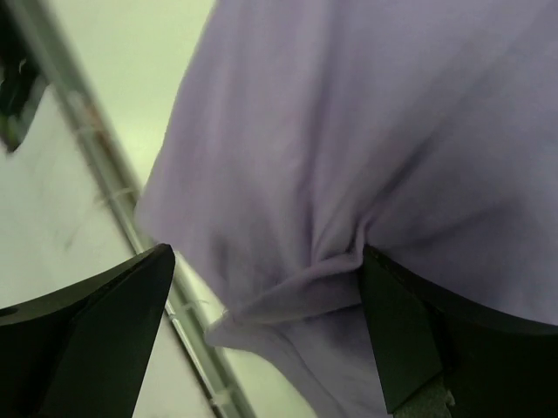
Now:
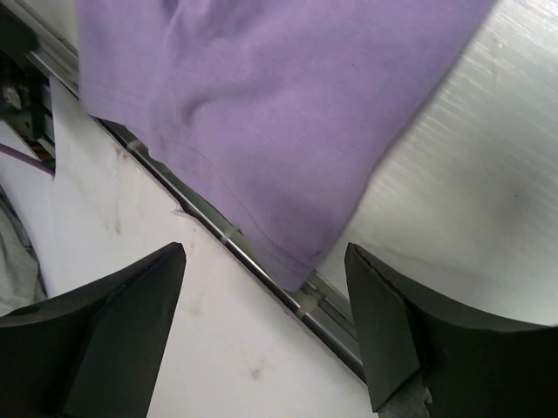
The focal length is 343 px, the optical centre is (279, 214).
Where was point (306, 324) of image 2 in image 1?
[215, 412]
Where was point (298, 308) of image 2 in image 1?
[212, 397]
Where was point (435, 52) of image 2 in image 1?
hidden
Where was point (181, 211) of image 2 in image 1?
hidden
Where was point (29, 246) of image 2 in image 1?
out of view
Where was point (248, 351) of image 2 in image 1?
[157, 401]
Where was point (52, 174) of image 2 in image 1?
[8, 153]
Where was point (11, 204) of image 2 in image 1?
out of view
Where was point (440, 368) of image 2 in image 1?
on the gripper
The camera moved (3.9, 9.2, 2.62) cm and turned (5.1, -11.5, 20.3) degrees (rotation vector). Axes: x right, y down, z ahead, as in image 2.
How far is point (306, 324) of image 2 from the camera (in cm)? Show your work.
Match in image 1: (215, 412)
Lens distortion: small
Corrected for the turn = (215, 412) rotated by (-5.1, 11.5, -20.3) degrees = (364, 454)
Shift in y = 454 - 324 = 130 px
Pixels from centre = 454 - 214 = 240 px
Depth = (focal length × move down - pixels from centre × move ahead) / shift = (343 × 9.2 - 240 × 2.62) / 130 = (3155.6 - 628.8) / 130 = 2526.8 / 130 = 19.4 cm
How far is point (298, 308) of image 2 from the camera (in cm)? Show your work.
Match in image 1: (212, 397)
Lens distortion: small
Corrected for the turn = (212, 397) rotated by (-5.1, 11.5, -20.3) degrees = (355, 438)
Shift in y = 438 - 308 = 130 px
Pixels from centre = 438 - 214 = 224 px
Depth = (focal length × move down - pixels from centre × move ahead) / shift = (343 × 9.2 - 224 × 2.62) / 130 = (3155.6 - 586.88) / 130 = 2568.72 / 130 = 19.8 cm
